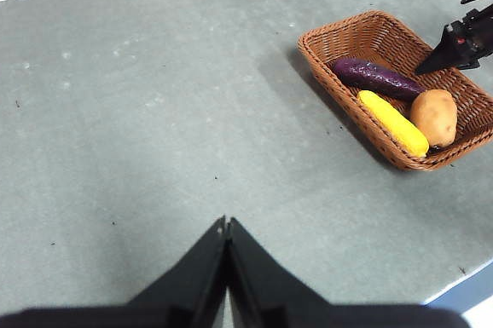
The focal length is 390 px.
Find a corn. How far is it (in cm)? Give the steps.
Location: (391, 122)
Endpoints: (364, 90), (426, 154)
Apparent span = √((426 − 364)² + (154 − 90)²) = 89 px
Actual span ≈ 12.2 cm
Distance from the camera = focal length × actual span ÷ apparent span = 390 × 12.2 ÷ 89 = 53.5 cm
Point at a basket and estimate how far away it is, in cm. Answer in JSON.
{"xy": [323, 75], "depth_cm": 56.8}
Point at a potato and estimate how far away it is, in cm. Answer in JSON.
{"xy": [434, 115], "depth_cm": 53.0}
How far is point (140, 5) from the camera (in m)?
0.730
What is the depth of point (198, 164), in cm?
53.6
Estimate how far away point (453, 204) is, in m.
0.527
